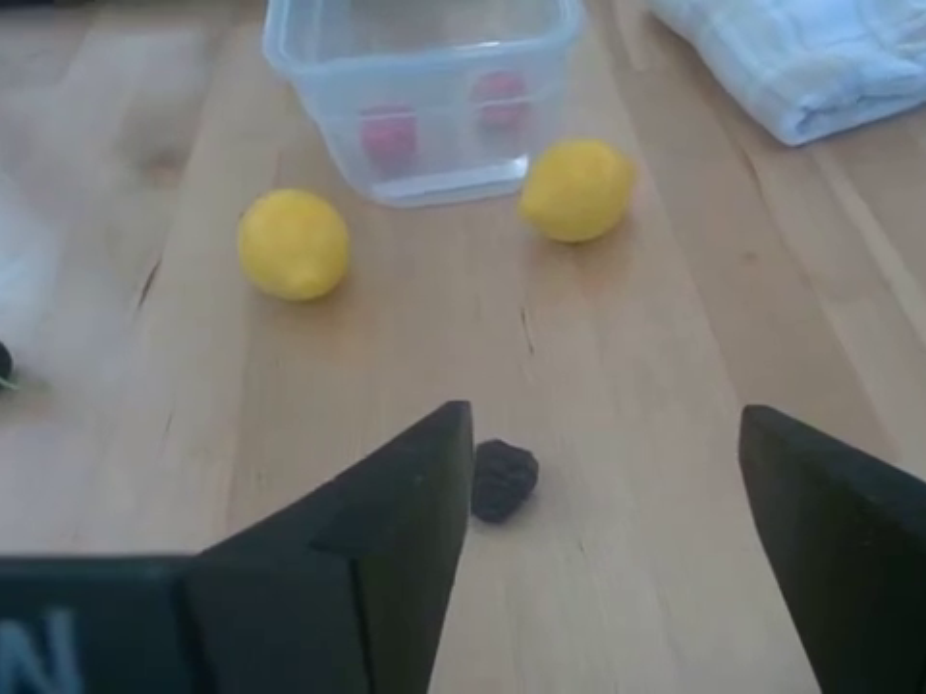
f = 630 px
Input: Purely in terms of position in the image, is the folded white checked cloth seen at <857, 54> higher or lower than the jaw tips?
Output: The folded white checked cloth seen at <857, 54> is higher in the image.
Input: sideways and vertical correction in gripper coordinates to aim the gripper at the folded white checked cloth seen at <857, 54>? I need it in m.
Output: Shift 0.138 metres right and 0.082 metres up.
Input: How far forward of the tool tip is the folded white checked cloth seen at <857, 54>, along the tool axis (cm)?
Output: About 23.9 centimetres.
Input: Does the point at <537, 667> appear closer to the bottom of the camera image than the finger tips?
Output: Yes.
